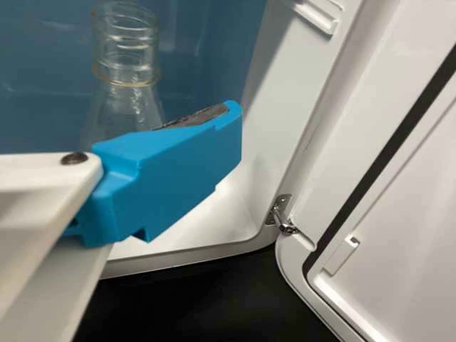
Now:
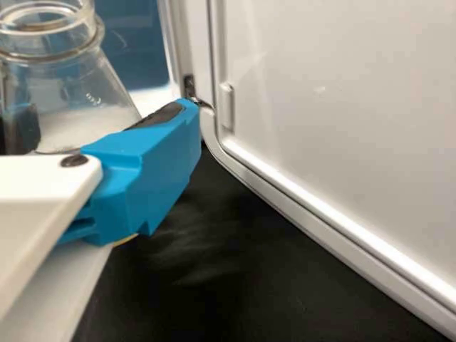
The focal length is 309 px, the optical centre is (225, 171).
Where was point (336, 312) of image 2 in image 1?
out of view
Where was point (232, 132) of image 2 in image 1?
[331, 276]
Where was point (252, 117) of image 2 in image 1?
[379, 285]
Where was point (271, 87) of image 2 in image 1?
[434, 283]
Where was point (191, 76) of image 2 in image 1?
[288, 195]
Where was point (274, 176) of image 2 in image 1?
out of view
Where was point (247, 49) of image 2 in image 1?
[414, 231]
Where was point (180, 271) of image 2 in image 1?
out of view
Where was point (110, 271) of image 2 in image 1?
out of view
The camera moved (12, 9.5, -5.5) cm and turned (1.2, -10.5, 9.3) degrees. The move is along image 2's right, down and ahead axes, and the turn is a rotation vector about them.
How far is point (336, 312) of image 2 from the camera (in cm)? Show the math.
Same point in image 1: out of view, so can't triangulate
Estimated depth ≈ 18.8 cm
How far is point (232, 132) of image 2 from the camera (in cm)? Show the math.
Same point in image 1: (331, 276)
Lens distortion: small
With the camera's turn undone = (331, 276) rotated by (-1.2, 10.5, -9.3) degrees = (419, 268)
Shift in x = 419 − 232 = 187 px
Pixels from centre = 419 − 225 = 194 px
Depth = (focal length × move right − pixels from centre × move ahead) / shift = (309 × 12 − 194 × (-5.5)) / 187 = (3708 − (-1067)) / 187 = 4775 / 187 = 25.5 cm
